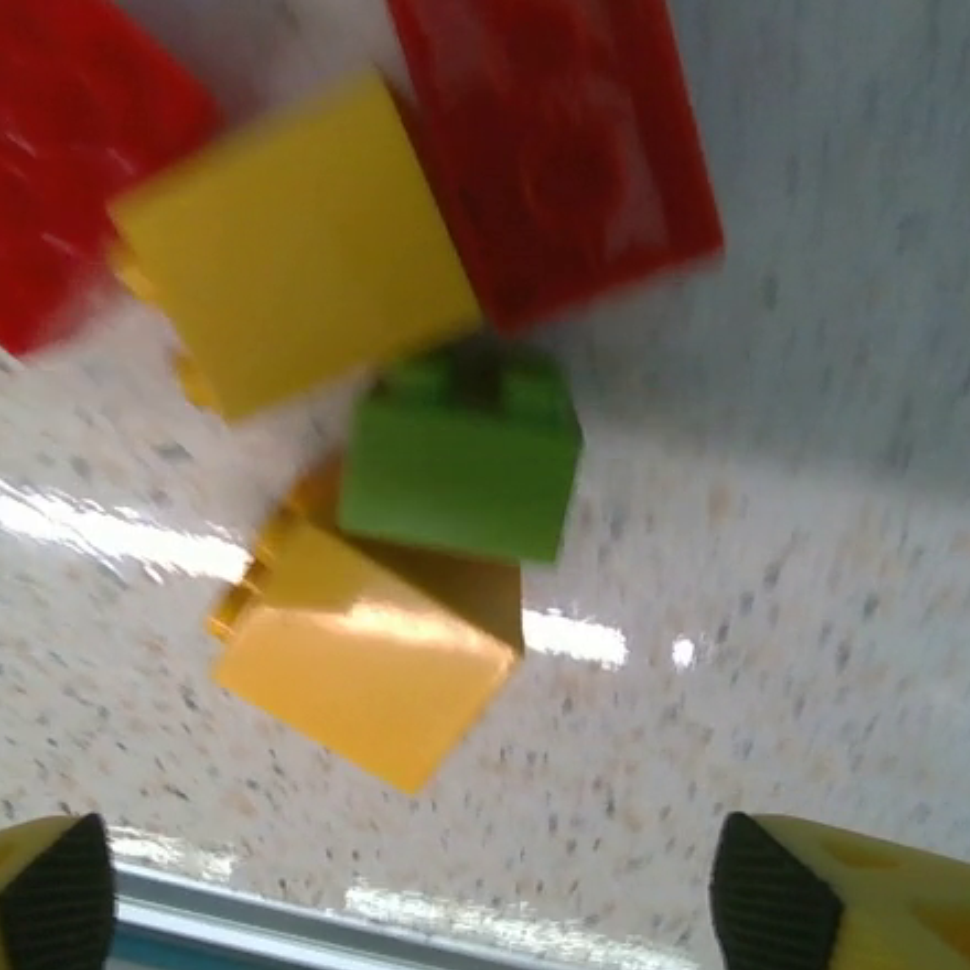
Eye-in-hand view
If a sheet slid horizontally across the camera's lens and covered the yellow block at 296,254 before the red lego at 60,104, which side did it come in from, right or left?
Right
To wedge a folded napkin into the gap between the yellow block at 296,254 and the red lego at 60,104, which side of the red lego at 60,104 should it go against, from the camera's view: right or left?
Right
